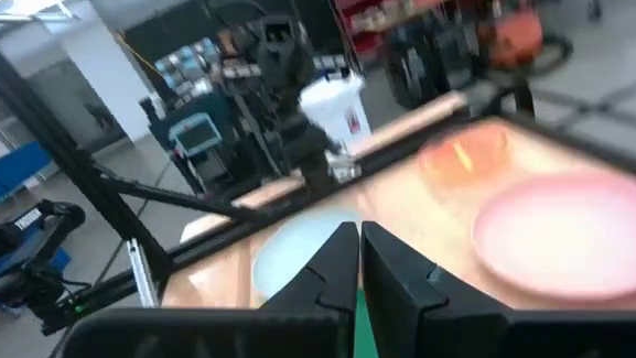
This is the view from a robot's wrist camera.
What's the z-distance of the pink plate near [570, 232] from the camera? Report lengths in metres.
The pink plate near [570, 232] sits about 0.403m away.
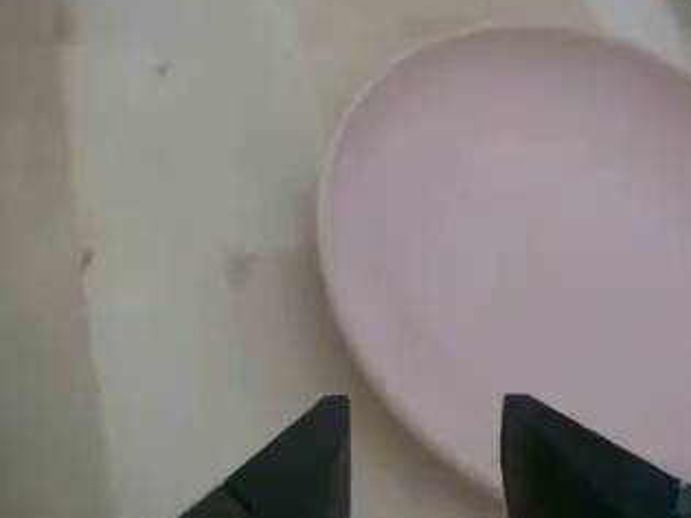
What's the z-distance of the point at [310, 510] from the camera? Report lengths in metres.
The point at [310, 510] sits about 0.067m away.
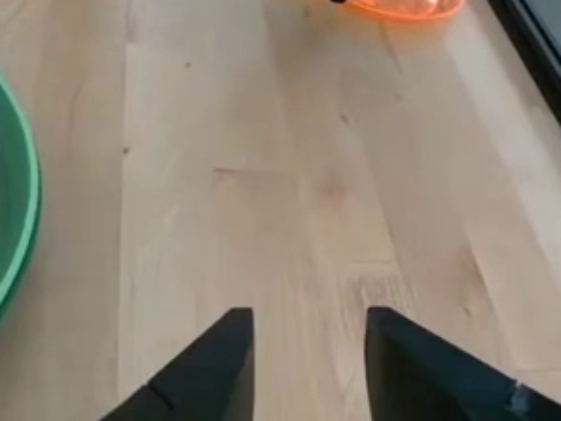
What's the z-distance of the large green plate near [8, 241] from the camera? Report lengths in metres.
The large green plate near [8, 241] sits about 0.212m away.
